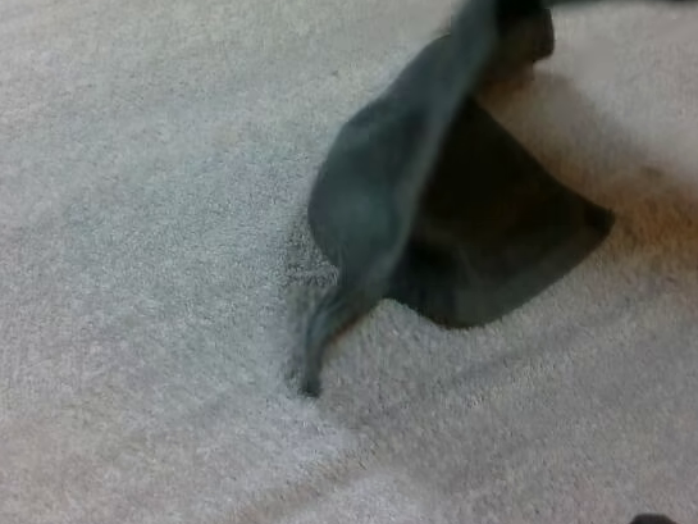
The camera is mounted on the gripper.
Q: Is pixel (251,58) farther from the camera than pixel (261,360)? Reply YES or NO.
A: YES
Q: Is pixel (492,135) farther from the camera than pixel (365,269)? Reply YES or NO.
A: YES
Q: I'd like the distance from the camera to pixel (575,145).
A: ~19.4 inches
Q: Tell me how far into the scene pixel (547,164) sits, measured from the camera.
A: ~18.9 inches
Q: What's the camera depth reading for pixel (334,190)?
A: ~17.5 inches
